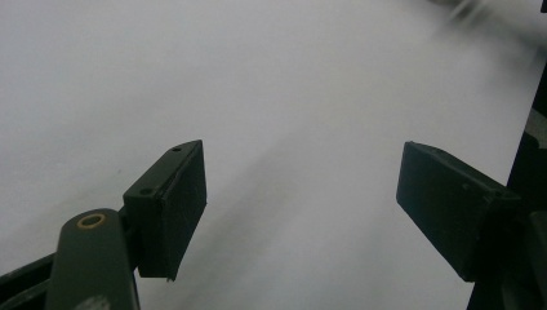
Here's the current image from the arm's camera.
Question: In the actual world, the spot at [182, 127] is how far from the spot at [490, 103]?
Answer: 10.5 inches.

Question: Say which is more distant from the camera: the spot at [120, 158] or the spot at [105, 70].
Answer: The spot at [105, 70].

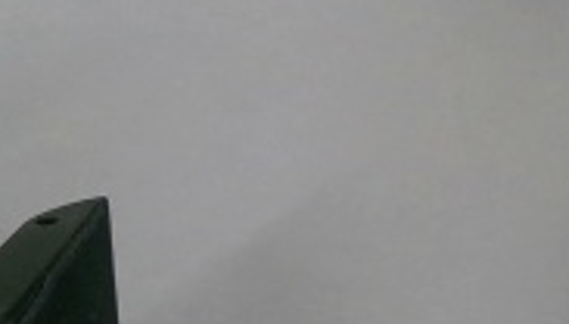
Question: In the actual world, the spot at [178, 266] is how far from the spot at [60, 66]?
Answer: 2.6 inches.

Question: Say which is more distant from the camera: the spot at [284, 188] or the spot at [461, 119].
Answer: The spot at [461, 119].

